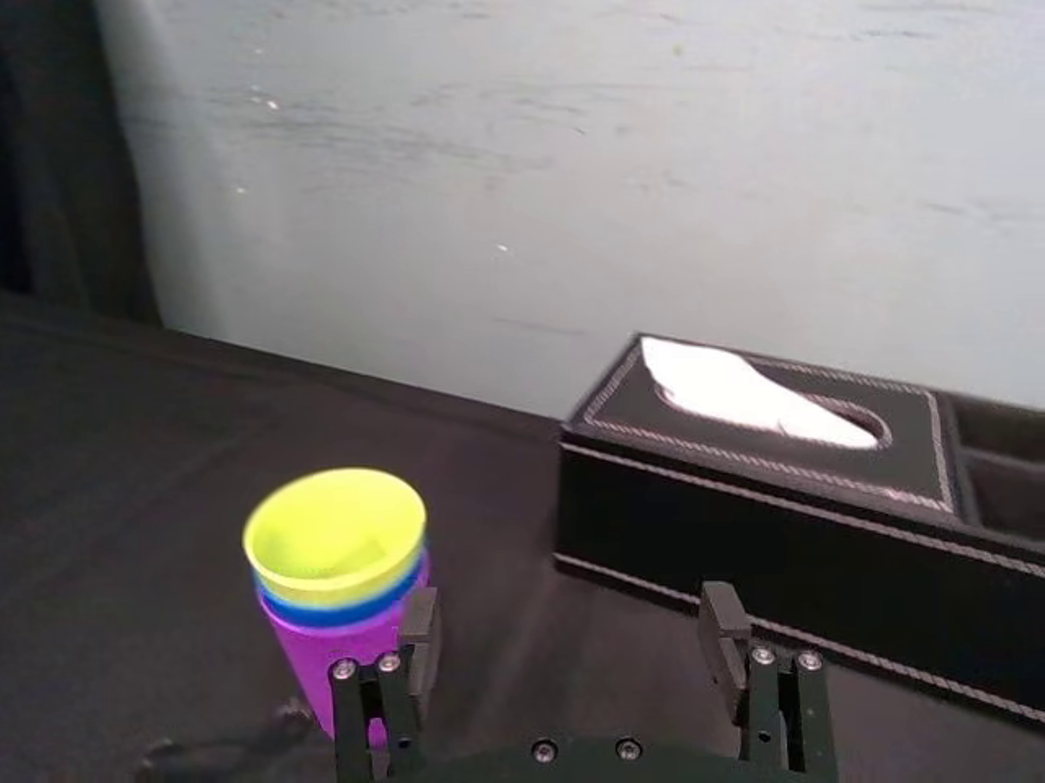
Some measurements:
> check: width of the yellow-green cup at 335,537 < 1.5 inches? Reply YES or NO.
NO
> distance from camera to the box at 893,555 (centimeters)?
Depth: 26.6 centimeters.
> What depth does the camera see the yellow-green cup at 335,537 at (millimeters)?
It's 265 millimeters away.
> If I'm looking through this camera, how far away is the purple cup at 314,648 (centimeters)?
It's roughly 22.6 centimeters from the lens.
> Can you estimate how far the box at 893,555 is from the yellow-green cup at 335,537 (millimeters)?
232 millimeters or so.
